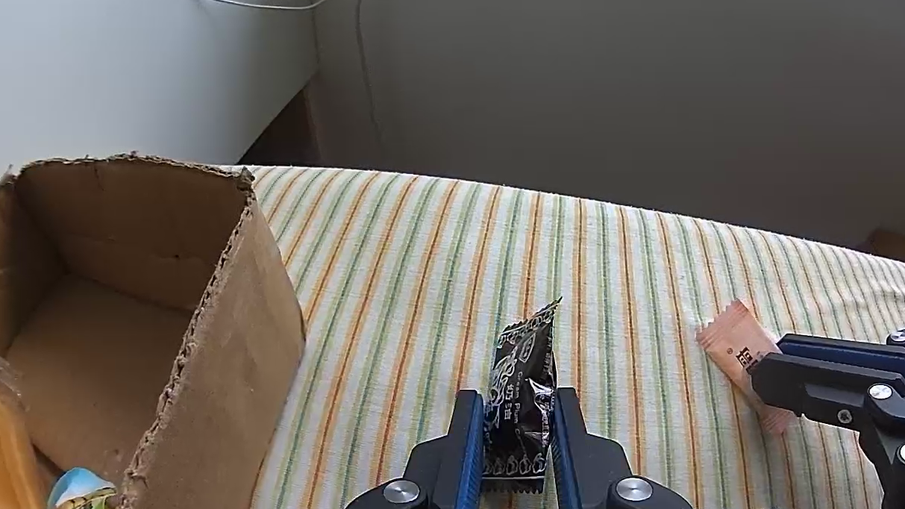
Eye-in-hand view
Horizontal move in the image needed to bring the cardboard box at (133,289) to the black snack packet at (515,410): right.
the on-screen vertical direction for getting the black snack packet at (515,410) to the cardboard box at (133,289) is up
